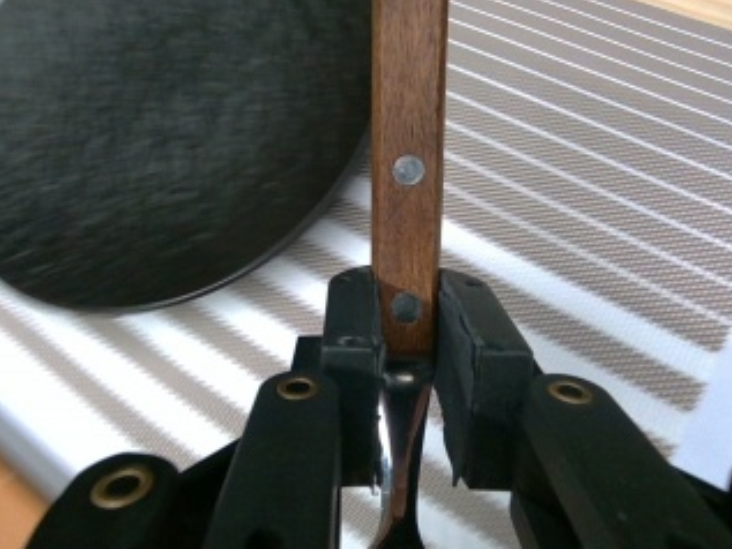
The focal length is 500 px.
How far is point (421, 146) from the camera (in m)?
0.09
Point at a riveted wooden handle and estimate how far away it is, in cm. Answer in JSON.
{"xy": [400, 65], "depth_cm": 8.3}
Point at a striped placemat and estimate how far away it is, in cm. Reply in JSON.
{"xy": [631, 116], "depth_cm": 19.6}
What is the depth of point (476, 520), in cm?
16.4
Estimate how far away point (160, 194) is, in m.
0.21
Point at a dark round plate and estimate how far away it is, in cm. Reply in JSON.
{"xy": [155, 116], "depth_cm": 22.4}
